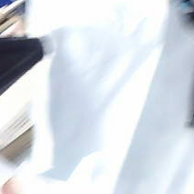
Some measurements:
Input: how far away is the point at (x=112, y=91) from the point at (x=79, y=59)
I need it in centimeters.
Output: Approx. 2.6 cm
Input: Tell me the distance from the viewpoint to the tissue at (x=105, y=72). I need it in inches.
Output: Approx. 9.4 in
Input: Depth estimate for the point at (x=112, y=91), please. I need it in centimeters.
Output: Approx. 24.0 cm
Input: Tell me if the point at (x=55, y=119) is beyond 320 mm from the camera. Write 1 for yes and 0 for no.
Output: 0
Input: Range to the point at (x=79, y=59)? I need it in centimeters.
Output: Approx. 23.9 cm
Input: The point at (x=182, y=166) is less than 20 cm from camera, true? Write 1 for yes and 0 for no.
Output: 0
